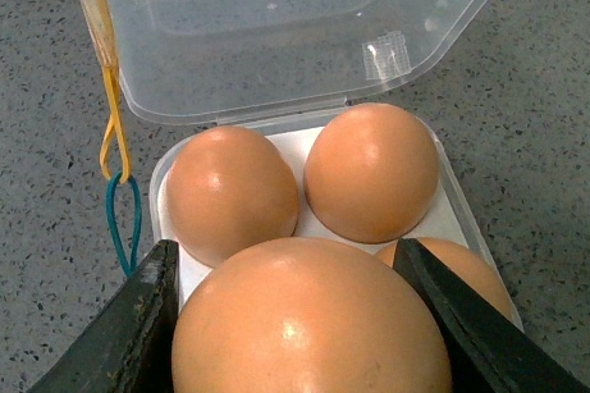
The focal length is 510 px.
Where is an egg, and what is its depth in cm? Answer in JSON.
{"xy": [306, 344], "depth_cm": 6.5}
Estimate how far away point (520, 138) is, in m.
0.22
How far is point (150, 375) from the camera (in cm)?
7.9
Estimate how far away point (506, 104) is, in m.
0.23
